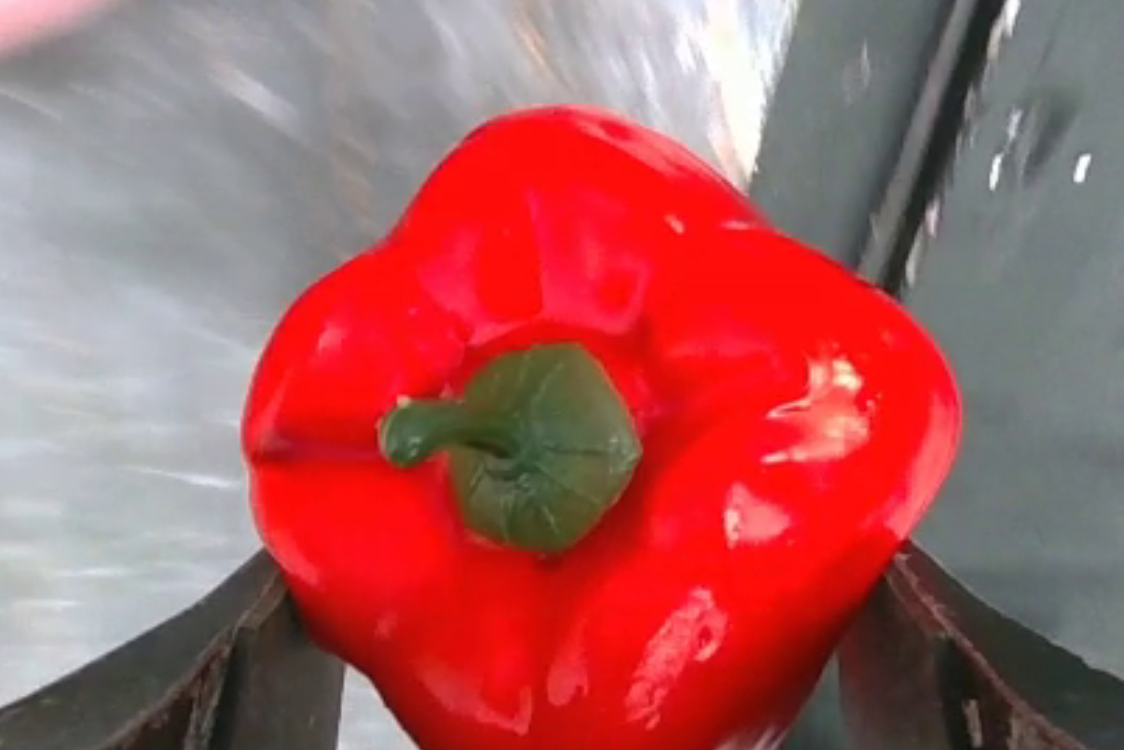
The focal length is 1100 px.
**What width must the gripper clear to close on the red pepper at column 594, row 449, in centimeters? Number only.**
6.6

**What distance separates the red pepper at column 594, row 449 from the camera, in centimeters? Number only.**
10.1

